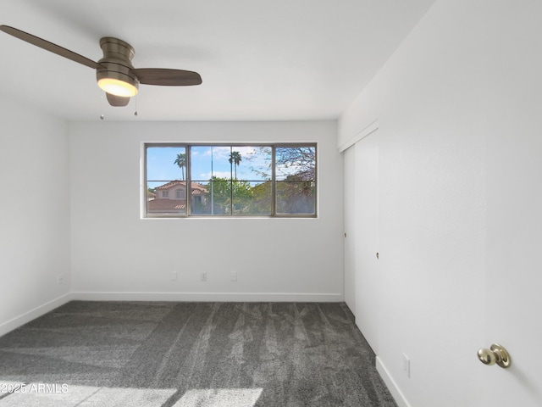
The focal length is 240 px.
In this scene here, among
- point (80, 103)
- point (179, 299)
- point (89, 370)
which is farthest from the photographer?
point (179, 299)

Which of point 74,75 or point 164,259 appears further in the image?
point 164,259

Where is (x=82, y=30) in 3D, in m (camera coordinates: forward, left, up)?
(1.49, 1.16, 1.06)

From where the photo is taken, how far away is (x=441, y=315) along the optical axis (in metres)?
1.22

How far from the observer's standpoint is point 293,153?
3396 millimetres

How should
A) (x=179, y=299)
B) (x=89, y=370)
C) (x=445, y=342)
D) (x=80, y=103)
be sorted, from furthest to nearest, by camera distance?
1. (x=179, y=299)
2. (x=80, y=103)
3. (x=89, y=370)
4. (x=445, y=342)

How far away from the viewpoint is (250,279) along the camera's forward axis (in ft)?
10.8

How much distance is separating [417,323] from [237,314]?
6.79ft

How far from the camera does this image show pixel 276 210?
11.1ft

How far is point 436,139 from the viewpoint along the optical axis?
1.27 meters

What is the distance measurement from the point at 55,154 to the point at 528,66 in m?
4.25

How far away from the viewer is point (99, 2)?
4.18 feet

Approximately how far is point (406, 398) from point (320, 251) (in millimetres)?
1810

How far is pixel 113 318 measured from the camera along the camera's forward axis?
2830mm

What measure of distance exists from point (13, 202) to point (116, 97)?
2.02 meters

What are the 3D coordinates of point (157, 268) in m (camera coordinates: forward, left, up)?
(3.30, 1.55, -0.89)

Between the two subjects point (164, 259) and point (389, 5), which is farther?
point (164, 259)

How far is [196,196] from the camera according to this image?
11.3ft

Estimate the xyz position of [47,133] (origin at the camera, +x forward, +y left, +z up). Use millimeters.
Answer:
(2980, 2756, 863)

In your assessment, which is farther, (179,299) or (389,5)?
(179,299)

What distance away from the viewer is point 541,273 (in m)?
0.71

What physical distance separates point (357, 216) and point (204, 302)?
2.29 meters

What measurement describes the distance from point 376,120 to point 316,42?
2.64 feet
